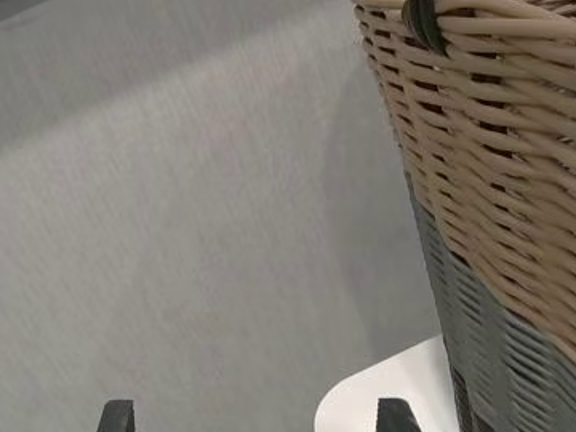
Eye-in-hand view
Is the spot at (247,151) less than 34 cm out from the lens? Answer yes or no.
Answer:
no
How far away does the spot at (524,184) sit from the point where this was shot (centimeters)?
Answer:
It's 21.9 cm away.
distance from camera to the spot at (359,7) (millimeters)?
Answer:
About 273 mm.
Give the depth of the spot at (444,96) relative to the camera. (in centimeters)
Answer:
Close to 23.4 cm.
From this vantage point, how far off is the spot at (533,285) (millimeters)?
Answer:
238 mm, roughly.
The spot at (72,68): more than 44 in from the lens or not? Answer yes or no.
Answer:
no
